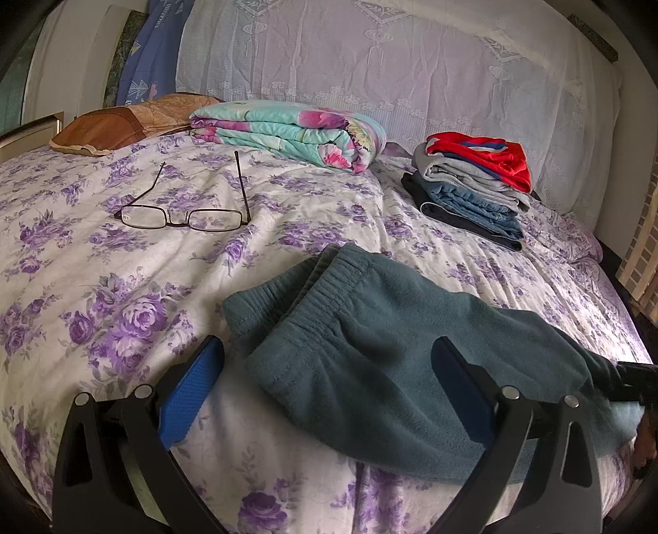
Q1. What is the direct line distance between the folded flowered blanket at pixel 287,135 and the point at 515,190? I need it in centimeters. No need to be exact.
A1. I get 48 cm.

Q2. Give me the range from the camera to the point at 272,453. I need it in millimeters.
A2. 72 mm, roughly.

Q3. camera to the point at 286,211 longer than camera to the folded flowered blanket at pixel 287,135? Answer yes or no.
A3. No.

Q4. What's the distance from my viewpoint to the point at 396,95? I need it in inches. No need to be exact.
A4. Somewhere near 27 in.

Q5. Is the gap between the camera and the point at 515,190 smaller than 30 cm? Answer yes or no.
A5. No.

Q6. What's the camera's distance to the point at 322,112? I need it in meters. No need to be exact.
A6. Estimated at 0.44 m.

